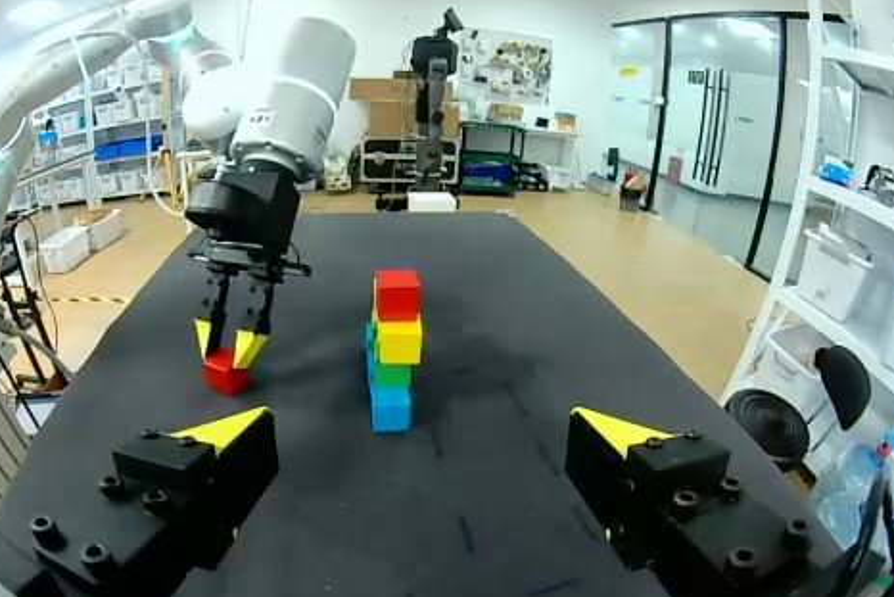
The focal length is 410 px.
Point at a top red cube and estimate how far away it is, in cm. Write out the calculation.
Position in the image: (396, 285)
Edge pixels: (398, 271), (398, 319)
Size in pixels = 319 - 271 = 48 px
Real size ≈ 3.6 cm
Depth = focal length × real size / size in pixels = 410 × 3.6 / 48 = 30.8 cm
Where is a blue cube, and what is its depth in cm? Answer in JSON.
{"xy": [392, 402], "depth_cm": 30.7}
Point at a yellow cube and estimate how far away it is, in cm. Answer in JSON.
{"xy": [399, 338], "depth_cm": 29.4}
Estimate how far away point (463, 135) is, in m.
4.293
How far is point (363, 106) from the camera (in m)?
4.002
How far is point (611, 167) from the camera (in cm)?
477.7
